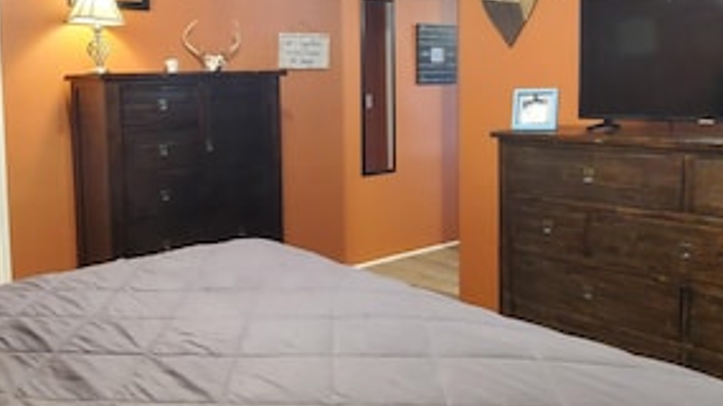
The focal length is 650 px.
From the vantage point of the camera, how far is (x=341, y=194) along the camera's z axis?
168 inches

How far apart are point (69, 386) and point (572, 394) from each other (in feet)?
2.93

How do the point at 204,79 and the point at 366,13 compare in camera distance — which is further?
the point at 366,13

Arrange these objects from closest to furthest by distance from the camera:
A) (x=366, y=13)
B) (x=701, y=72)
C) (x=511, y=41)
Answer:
(x=701, y=72) → (x=511, y=41) → (x=366, y=13)

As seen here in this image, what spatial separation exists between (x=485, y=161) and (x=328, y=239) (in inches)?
46.3

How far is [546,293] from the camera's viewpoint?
295 centimetres

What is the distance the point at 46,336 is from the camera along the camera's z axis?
4.68ft

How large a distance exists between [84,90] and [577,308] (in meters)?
2.33

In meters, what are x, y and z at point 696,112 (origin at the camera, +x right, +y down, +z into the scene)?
(1.26, -0.37, 2.66)

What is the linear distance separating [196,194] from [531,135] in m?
1.51

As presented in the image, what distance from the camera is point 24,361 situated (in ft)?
4.30

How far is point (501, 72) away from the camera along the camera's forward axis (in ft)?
11.3

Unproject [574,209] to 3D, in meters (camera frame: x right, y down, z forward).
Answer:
(0.84, 0.00, 2.80)

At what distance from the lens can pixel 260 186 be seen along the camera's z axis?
3277 millimetres

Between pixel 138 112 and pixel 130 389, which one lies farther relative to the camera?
pixel 138 112

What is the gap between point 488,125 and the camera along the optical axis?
11.5 ft

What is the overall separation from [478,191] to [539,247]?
2.42ft

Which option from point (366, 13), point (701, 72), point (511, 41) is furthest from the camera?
point (366, 13)

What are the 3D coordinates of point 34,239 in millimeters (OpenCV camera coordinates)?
(-1521, 168, 2908)

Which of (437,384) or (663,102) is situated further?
(663,102)

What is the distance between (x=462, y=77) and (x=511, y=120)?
14.1 inches

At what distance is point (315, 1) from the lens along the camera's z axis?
3.87 metres

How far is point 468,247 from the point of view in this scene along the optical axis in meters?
3.71
